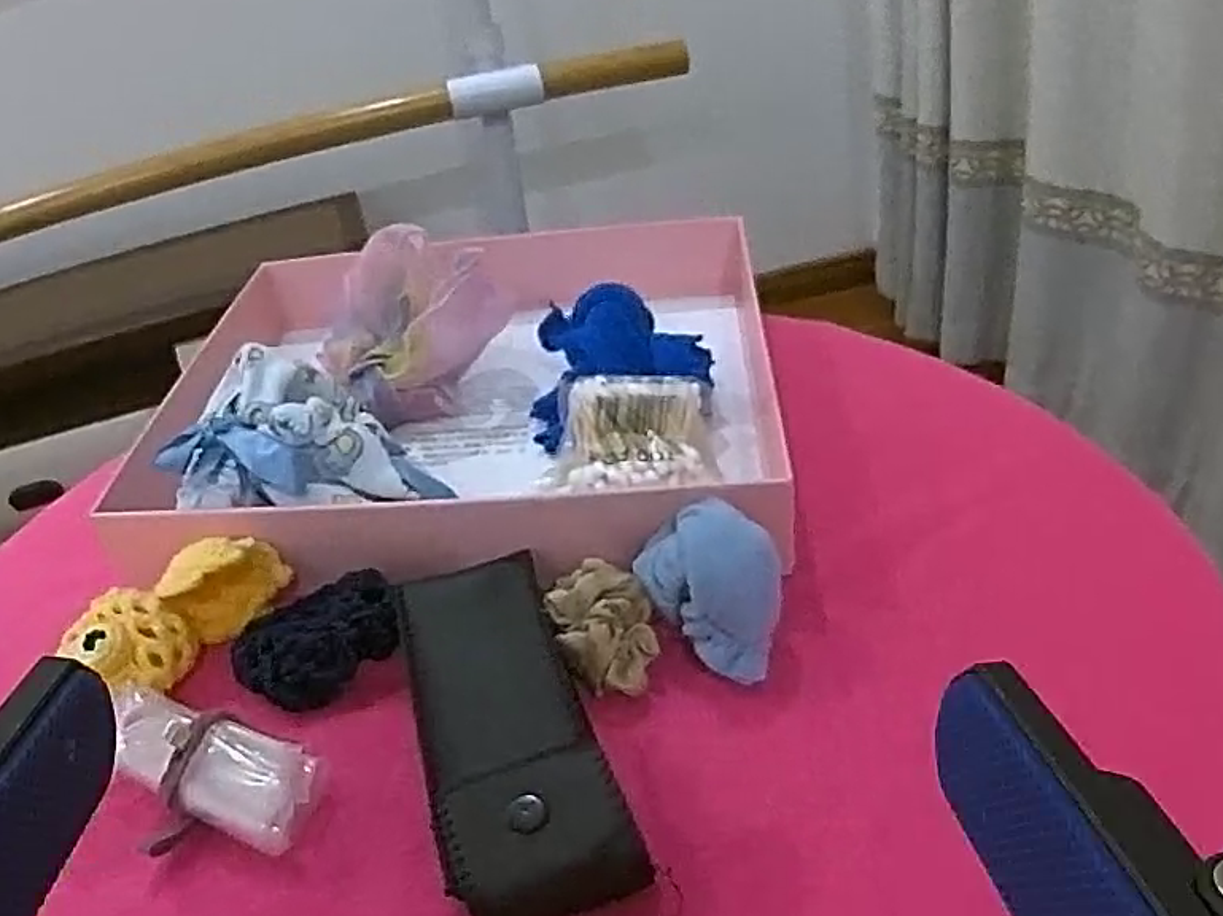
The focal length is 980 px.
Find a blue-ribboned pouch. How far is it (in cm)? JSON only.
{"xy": [295, 449], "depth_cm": 38.7}
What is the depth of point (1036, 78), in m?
1.213
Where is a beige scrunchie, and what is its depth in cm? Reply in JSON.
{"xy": [608, 627], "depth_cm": 33.1}
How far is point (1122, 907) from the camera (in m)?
0.064
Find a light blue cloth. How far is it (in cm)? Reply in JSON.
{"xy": [716, 592], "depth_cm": 31.8}
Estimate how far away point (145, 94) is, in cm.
152.4
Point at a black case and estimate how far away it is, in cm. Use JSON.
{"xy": [517, 767], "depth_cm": 28.1}
